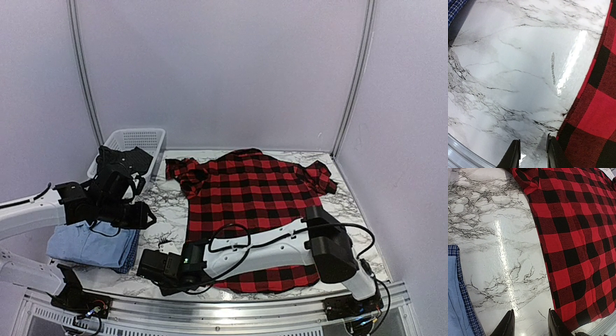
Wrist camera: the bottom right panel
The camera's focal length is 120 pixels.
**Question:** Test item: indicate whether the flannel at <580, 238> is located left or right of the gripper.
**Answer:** right

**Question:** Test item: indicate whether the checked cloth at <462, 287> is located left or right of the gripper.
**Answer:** left

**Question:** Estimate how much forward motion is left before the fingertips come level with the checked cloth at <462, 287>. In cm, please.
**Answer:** 5.5 cm

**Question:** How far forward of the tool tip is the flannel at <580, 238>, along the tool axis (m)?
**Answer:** 0.205 m

